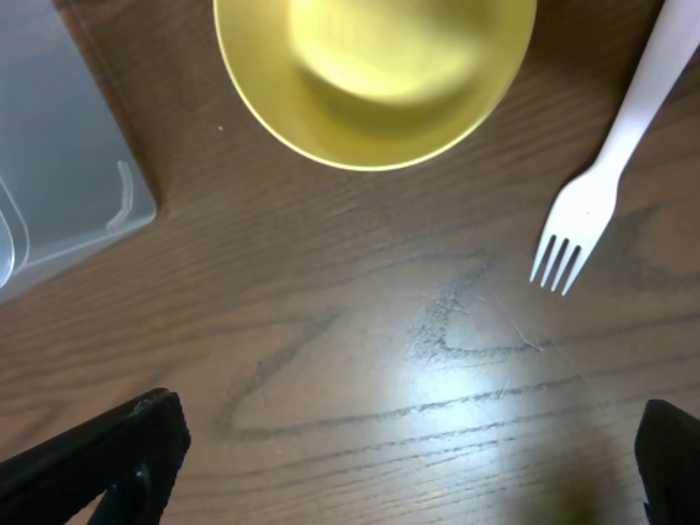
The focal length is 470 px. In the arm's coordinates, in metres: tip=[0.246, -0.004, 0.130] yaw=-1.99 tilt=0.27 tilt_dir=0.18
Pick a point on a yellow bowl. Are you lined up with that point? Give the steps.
Yellow bowl: pixel (376, 73)
Where the gripper would land: (450, 271)
Error right in the picture ≈ -0.035 m
Error up in the picture ≈ 0.093 m
Picture right, in the arm's axes = (cos(yaw), sin(yaw)) = (cos(-1.99), sin(-1.99)) = (-0.407, -0.913)
Picture up, in the arm's axes = (-sin(yaw), cos(yaw)) = (0.913, -0.407)
Move = error right × picture right + error up × picture up = -0.035 × (-0.407, -0.913) + 0.093 × (0.913, -0.407) = (0.099, -0.006) m
New position = tip + move = (0.246, -0.004) + (0.099, -0.006) = (0.345, -0.010) m
Length of the move = √(0.099² + (-0.006)²) = 0.099 m
Lined up (within 0.02 m)? 0.099 ≥ 0.02, so no
